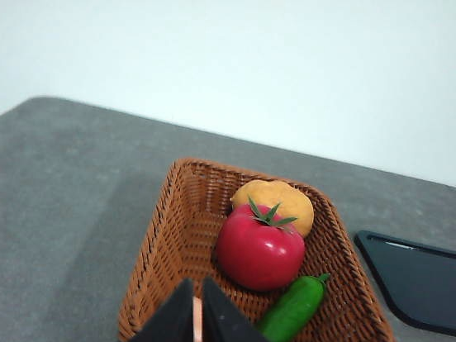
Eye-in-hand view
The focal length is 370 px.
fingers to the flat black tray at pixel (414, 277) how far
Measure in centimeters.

42.9 centimeters

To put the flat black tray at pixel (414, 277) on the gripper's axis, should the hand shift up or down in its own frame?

Down

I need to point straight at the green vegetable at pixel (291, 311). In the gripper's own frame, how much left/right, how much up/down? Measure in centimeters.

Right 7.6 centimeters / down 12.4 centimeters

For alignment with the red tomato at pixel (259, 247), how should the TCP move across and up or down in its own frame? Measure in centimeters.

Right 5.3 centimeters / down 8.3 centimeters

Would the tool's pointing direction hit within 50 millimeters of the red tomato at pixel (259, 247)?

Nope

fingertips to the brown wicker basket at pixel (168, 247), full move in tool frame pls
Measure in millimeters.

Left 28 millimeters / down 90 millimeters / forward 199 millimeters

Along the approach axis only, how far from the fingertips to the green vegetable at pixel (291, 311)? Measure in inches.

6.0 inches

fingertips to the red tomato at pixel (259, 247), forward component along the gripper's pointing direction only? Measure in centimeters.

18.7 centimeters

